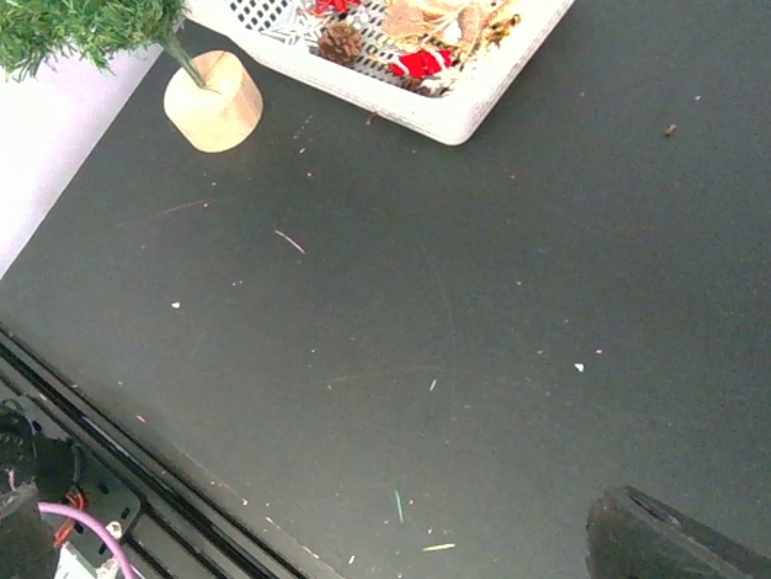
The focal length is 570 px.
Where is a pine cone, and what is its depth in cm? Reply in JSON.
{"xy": [342, 41], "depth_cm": 55.4}
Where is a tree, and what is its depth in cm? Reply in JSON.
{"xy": [41, 15], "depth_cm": 43.7}
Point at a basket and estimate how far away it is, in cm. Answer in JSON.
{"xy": [239, 3], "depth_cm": 60.3}
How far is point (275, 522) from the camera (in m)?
0.456
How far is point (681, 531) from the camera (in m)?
0.074
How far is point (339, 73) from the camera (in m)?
0.464
